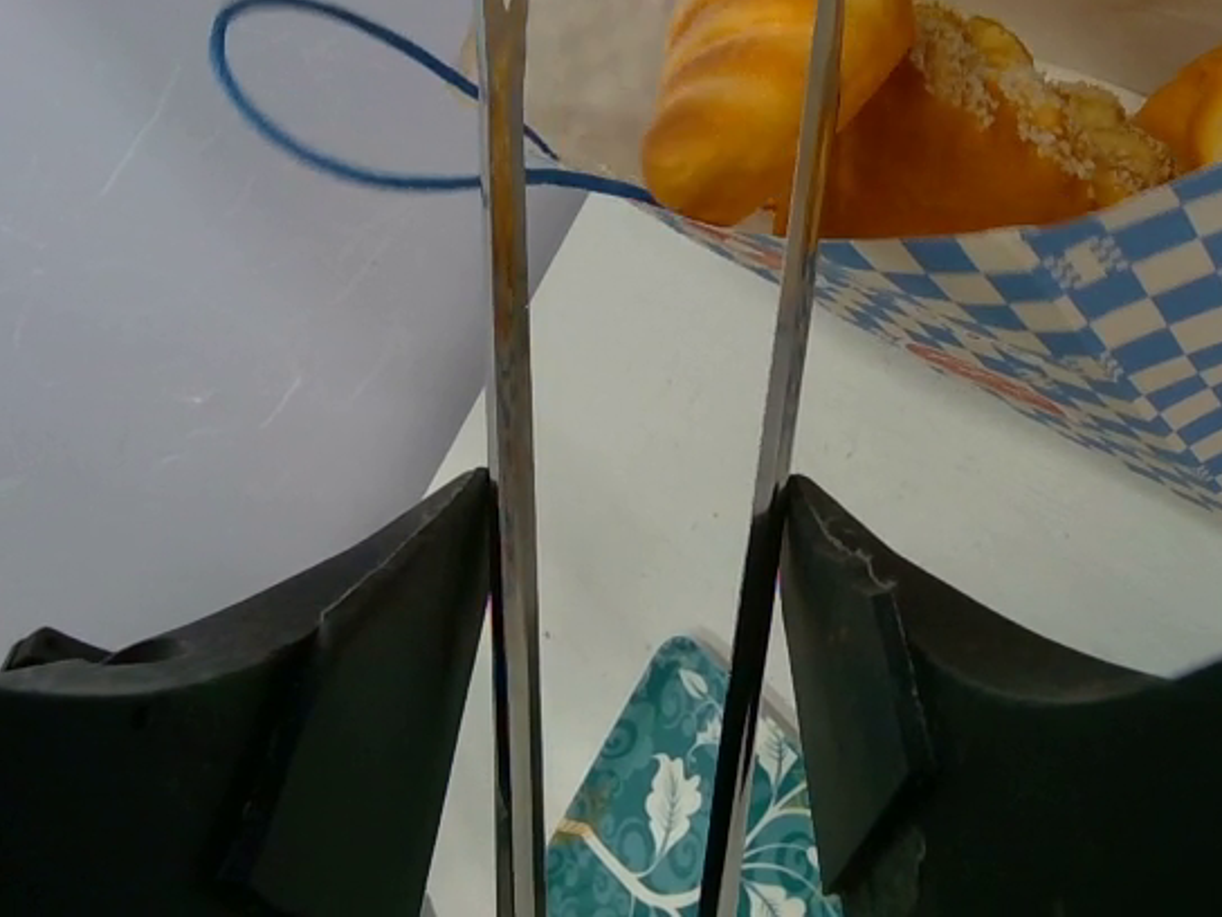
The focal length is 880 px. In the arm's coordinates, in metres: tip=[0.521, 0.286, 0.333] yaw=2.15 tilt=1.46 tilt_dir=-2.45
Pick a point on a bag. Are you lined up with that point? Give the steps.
Bag: at (1196, 331)
Where the gripper would land if lowered vertically: (1193, 721)
Offset right in the picture ≈ 0.075 m
Offset up in the picture ≈ 0.038 m
Picture right, in the arm's axes = (cos(yaw), sin(yaw)) = (cos(2.15), sin(2.15)) = (-0.547, 0.837)
Picture up, in the arm's axes = (-sin(yaw), cos(yaw)) = (-0.837, -0.547)
Move = offset right · picture right + offset up · picture up = 0.075 · (-0.547, 0.837) + 0.038 · (-0.837, -0.547) = (-0.073, 0.042) m
New position = tip + move = (0.521, 0.286) + (-0.073, 0.042) = (0.448, 0.328) m
Length of the move = √((-0.073)² + 0.042²) = 0.084 m
Lined up (within 0.02 m)? 0.084 ≥ 0.02, so no
